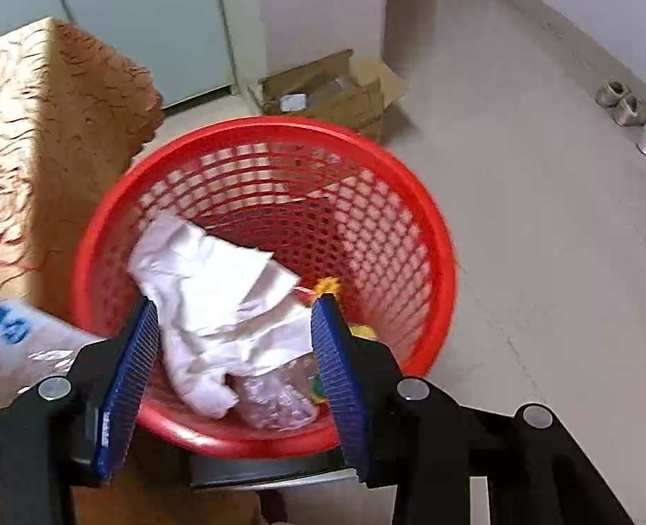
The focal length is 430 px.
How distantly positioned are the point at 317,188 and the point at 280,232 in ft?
0.212

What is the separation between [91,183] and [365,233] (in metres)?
0.251

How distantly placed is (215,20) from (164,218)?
956mm

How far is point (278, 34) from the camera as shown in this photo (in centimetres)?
83.3

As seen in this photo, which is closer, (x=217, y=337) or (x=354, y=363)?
(x=354, y=363)

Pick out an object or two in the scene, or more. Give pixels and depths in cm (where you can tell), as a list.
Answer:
- red basket [439,261]: 22.4 cm
- table [70,79]

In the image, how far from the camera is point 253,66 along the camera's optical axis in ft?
3.241

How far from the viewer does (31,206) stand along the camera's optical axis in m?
0.228

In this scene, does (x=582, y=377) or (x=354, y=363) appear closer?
(x=354, y=363)

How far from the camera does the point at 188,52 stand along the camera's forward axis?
1034 millimetres

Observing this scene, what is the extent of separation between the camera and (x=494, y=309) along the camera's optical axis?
92.7 cm

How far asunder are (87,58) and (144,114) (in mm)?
138

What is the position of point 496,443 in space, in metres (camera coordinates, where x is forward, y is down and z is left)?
(0.077, 0.037, -0.036)

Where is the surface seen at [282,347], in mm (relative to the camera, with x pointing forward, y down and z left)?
(308, 61, 28)

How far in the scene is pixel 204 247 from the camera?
0.987 ft

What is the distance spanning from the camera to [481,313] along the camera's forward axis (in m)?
0.924

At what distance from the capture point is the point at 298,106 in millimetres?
985

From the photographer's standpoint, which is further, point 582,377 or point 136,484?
point 582,377
